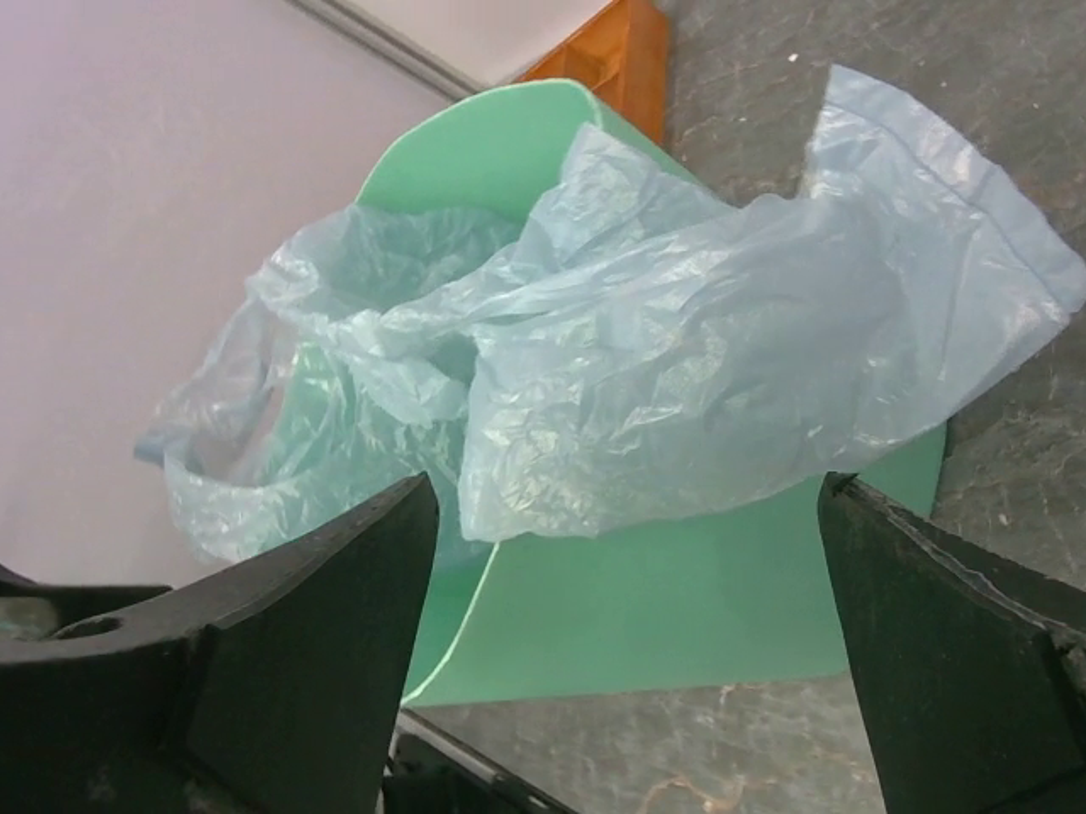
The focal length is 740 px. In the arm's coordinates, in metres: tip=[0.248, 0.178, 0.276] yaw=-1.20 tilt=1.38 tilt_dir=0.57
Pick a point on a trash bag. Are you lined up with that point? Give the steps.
Trash bag: pixel (730, 351)
Where the gripper would land, going straight down: (1063, 614)
Error right in the picture ≈ 0.014 m (as if seen from straight overhead; perspective puts the point's pixel left of the landing spot)
Error up in the picture ≈ 0.033 m
Picture right, in the arm's axes = (cos(yaw), sin(yaw)) = (cos(-1.20), sin(-1.20)) = (0.362, -0.932)
Picture up, in the arm's axes = (-sin(yaw), cos(yaw)) = (0.932, 0.362)
Move = error right · picture right + error up · picture up = 0.014 · (0.362, -0.932) + 0.033 · (0.932, 0.362) = (0.036, -0.001) m
Target = tip + move = (0.248, 0.178) + (0.036, -0.001) = (0.284, 0.177) m
Length of the move = √(0.036² + (-0.001)²) = 0.036 m
Lined up (within 0.02 m)? 0.036 ≥ 0.02, so no
